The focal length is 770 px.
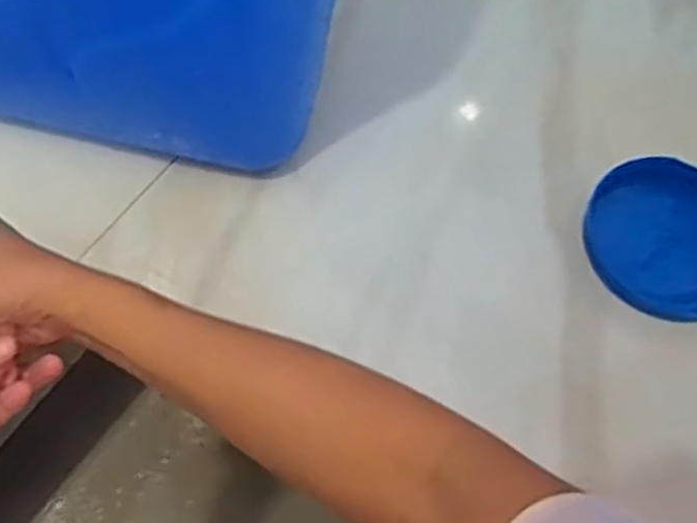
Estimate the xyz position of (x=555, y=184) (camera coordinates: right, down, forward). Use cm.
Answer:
(15.4, -5.8, 60.1)

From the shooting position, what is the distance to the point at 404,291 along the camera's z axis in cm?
56.5

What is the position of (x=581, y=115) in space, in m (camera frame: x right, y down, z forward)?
(0.182, -0.116, 0.633)

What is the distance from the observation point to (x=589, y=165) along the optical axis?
0.61 metres

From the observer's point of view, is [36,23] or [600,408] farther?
[600,408]

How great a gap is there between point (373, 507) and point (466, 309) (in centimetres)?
22.8

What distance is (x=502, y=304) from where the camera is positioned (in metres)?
0.57

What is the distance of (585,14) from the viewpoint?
685mm

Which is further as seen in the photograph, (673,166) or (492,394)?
(673,166)

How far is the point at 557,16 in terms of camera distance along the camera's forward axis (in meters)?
0.67

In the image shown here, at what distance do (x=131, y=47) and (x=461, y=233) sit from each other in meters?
0.27

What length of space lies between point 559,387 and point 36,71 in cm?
40.9

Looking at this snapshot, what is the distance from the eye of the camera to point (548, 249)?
58.5cm

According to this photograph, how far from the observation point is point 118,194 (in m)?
0.56

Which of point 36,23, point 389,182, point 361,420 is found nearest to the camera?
point 361,420

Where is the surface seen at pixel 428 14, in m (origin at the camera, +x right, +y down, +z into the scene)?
(0.067, -0.214, 0.672)

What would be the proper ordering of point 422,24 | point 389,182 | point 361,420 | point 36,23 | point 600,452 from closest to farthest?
point 361,420 → point 36,23 → point 600,452 → point 389,182 → point 422,24

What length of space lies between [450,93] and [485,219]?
0.386 ft

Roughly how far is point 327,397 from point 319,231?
0.714ft

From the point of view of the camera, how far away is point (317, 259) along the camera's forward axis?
1.863 feet

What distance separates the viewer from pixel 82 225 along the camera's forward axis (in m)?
0.55

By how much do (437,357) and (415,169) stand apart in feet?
0.49
